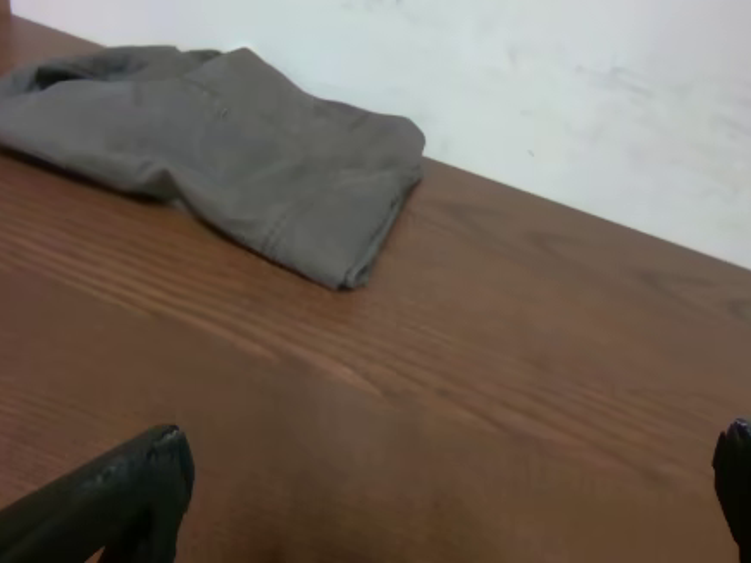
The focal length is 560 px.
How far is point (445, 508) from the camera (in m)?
0.272
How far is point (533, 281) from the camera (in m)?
0.469
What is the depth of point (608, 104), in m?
0.556
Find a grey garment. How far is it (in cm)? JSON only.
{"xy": [185, 126], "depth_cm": 42.6}
